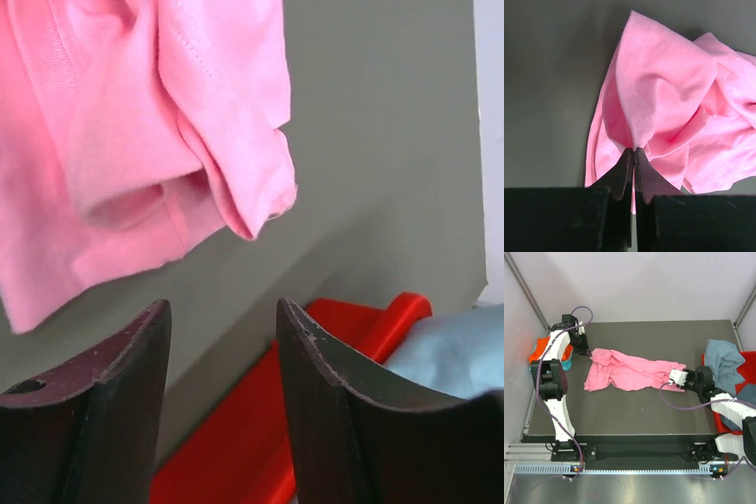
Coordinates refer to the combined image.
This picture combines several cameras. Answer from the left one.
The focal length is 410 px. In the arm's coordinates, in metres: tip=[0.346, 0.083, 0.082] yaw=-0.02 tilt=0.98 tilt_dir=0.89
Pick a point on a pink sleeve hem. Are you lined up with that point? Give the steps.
Pink sleeve hem: at (244, 201)
Going straight down, the gripper lands at: (127, 280)
Offset right in the picture ≈ 0.017 m
Offset up in the picture ≈ 0.039 m
Picture right, in the arm's axes = (cos(yaw), sin(yaw)) = (cos(-0.02), sin(-0.02)) = (1.000, -0.020)
Picture up, in the arm's axes = (-sin(yaw), cos(yaw)) = (0.020, 1.000)
Move = offset right × picture right + offset up × picture up = 0.017 × (1.000, -0.020) + 0.039 × (0.020, 1.000) = (0.018, 0.039) m
New position = tip + move = (0.346, 0.083) + (0.018, 0.039) = (0.364, 0.122) m
Length of the move = √(0.018² + 0.039²) = 0.043 m
Lined up (within 0.02 m)? 0.043 ≥ 0.02, so no
